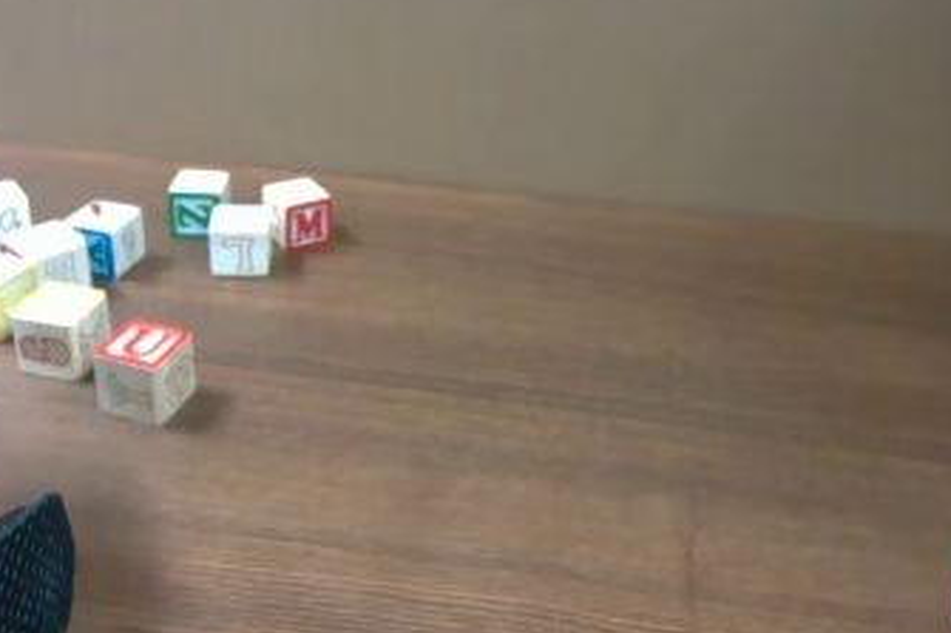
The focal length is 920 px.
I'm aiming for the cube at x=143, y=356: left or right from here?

Left.

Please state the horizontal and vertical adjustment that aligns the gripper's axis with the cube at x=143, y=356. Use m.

0.157 m to the left; 0.140 m down.

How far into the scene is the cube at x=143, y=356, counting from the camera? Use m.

Roughly 0.382 m.

